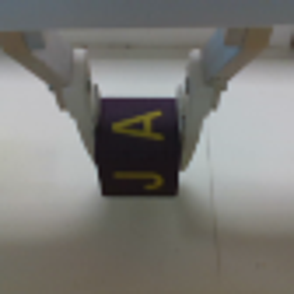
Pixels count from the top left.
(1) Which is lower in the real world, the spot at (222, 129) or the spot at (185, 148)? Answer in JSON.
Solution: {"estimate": "spot at (222, 129)"}
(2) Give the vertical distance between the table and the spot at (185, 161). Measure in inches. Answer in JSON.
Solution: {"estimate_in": 0.9}
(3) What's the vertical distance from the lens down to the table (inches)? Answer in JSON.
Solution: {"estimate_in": 7.0}
